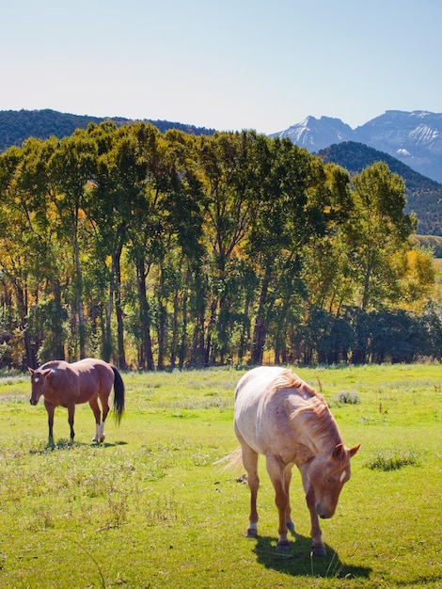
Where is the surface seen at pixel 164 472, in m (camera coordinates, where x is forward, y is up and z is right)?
(13.42, -4.28, -1.37)

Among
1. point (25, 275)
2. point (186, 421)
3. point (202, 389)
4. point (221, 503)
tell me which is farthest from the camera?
point (25, 275)

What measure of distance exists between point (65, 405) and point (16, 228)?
35.2 metres

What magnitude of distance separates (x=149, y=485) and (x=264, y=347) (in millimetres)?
44083

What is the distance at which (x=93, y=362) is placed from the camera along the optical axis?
63.4 ft

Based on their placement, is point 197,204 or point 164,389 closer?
point 164,389

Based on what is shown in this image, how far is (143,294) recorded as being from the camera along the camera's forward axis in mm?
49312

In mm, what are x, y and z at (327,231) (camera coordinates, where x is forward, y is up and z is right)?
(52219, 5844, 9974)

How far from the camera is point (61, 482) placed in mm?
12164

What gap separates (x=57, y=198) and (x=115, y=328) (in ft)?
44.7

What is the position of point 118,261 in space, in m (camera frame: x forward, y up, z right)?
(48.81, 2.92, -8.91)

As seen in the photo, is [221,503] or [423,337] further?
[423,337]

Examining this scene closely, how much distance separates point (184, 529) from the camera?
944cm

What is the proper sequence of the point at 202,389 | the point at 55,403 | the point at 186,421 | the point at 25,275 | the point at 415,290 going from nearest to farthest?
1. the point at 55,403
2. the point at 186,421
3. the point at 202,389
4. the point at 25,275
5. the point at 415,290

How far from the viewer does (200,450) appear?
15.8m

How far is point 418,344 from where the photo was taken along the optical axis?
54.8m

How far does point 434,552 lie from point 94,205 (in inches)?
1649

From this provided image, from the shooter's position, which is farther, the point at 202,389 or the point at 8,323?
the point at 8,323

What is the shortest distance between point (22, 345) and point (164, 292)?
16.1m

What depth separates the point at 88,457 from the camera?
1461 cm

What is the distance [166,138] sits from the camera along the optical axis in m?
48.8

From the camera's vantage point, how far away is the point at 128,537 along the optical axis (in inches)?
359

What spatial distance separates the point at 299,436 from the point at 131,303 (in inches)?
1626
